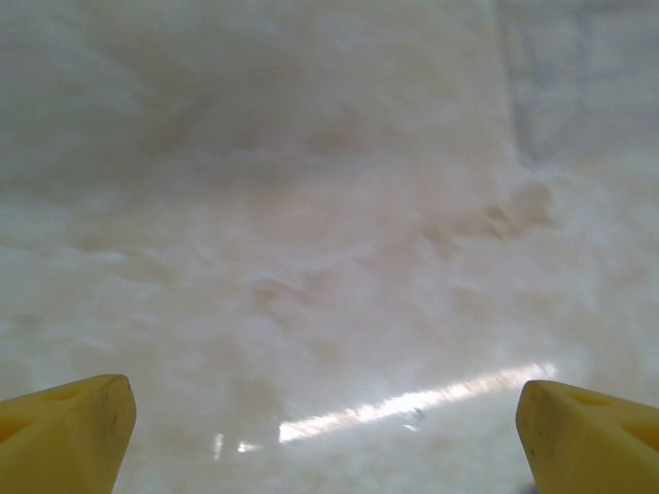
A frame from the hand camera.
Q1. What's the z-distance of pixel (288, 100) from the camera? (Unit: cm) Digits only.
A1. 20.8

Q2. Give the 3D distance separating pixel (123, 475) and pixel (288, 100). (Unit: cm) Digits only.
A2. 21.8

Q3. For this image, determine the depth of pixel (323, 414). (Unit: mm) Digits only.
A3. 222

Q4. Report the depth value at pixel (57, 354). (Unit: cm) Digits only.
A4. 20.8

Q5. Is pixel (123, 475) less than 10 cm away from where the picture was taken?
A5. Nope.

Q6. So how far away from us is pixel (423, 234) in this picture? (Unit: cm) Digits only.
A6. 22.0

